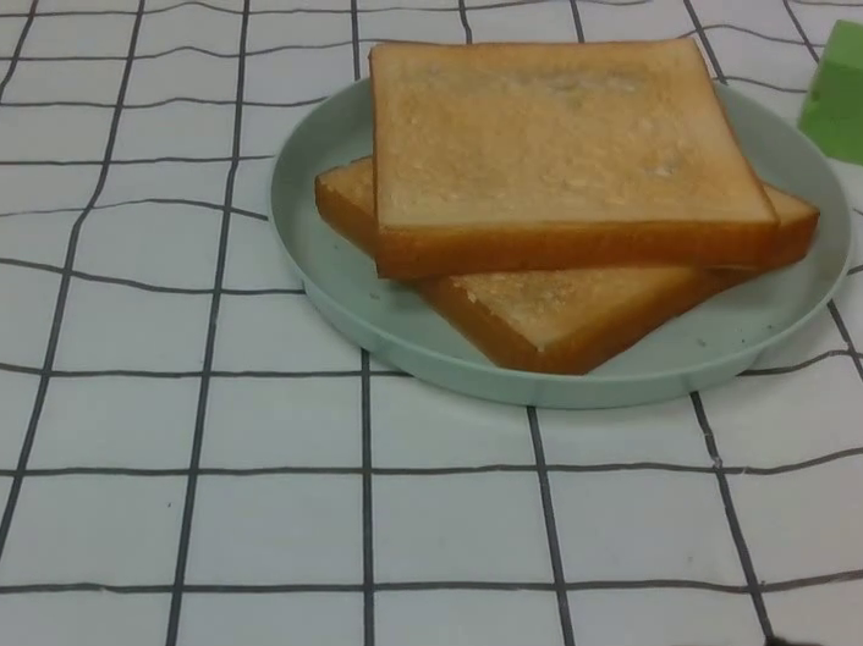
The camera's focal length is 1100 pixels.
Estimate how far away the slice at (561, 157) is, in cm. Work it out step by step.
Physical span ≈ 11.3 cm
Edge pixels: (375, 161), (743, 154)
Apparent span = sqrt((743 - 375)^2 + (161 - 154)^2) = 368 px
Depth = focal length * physical span / apparent span = 1100 * 11.3 / 368 = 33.8 cm
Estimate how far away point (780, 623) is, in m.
0.270
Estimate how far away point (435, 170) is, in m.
0.340
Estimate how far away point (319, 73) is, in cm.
44.6
